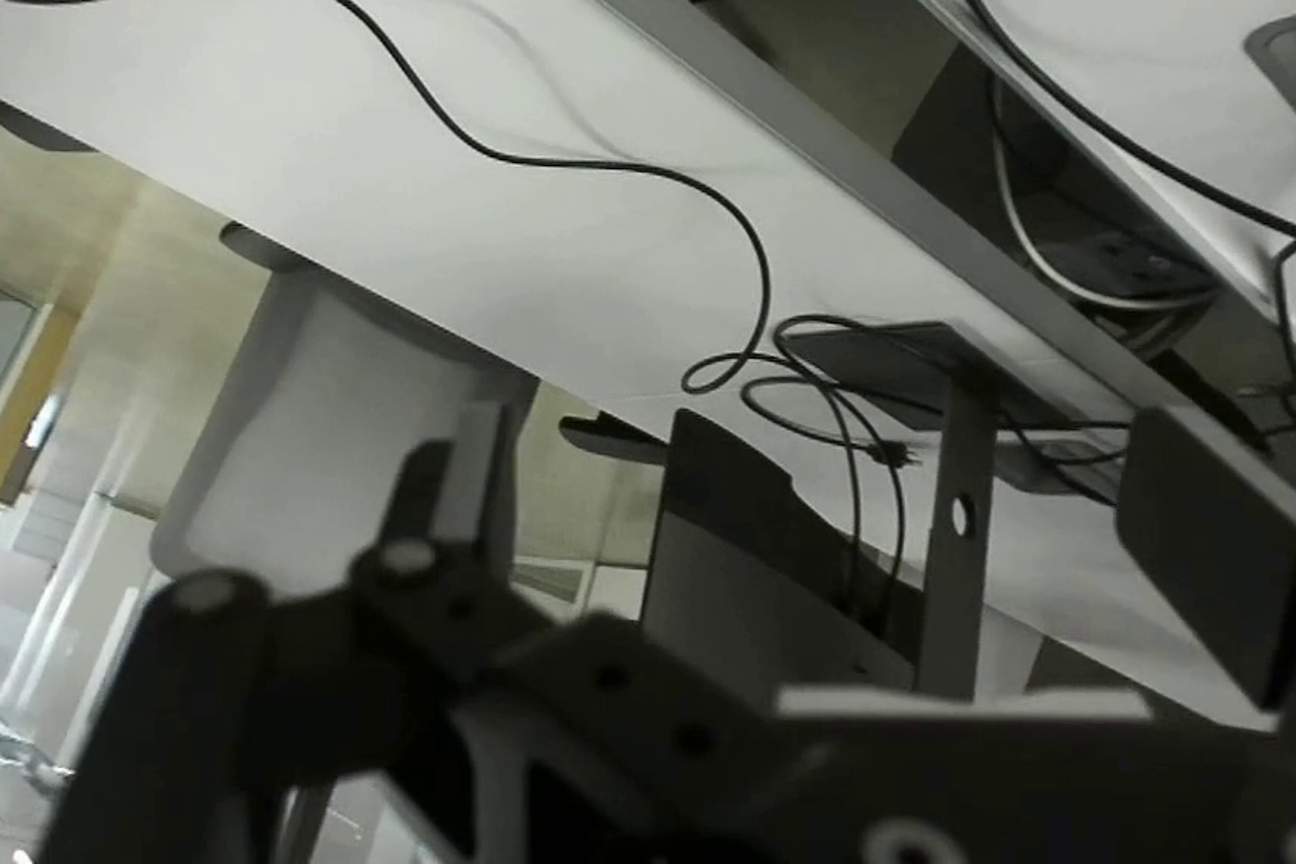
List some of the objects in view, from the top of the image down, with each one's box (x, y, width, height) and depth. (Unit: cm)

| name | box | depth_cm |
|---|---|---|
| gray chair | [151, 224, 386, 373] | 161.5 |
| black computer monitor | [641, 411, 281, 297] | 82.8 |

